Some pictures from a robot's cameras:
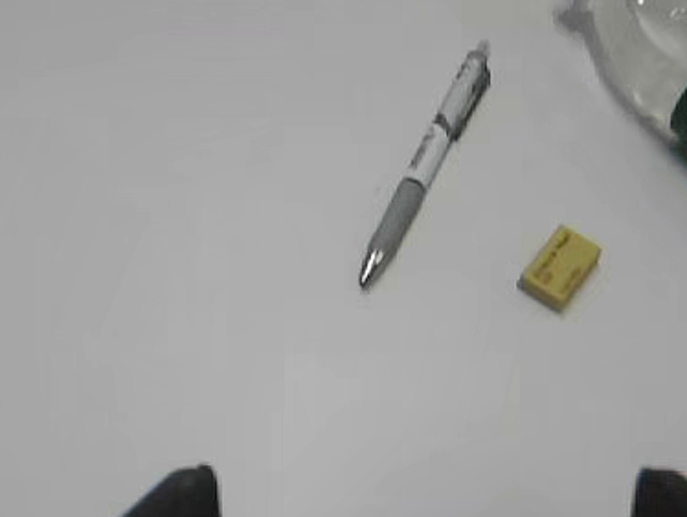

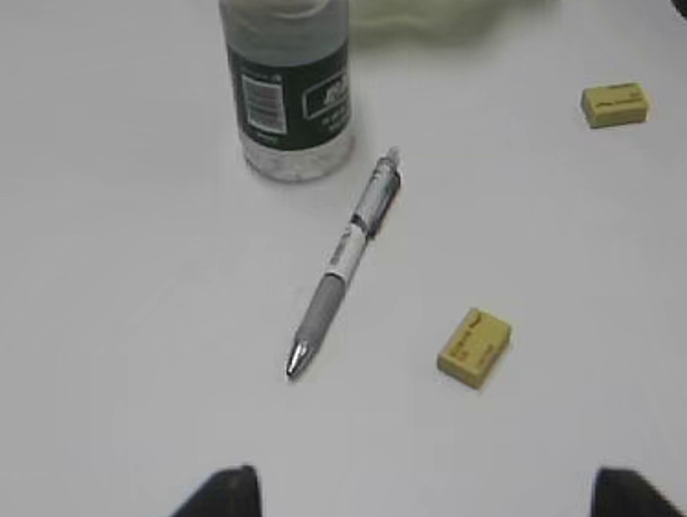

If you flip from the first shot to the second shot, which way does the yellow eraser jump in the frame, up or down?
down
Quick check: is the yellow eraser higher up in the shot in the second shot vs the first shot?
no
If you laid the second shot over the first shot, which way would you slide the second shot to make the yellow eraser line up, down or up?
up
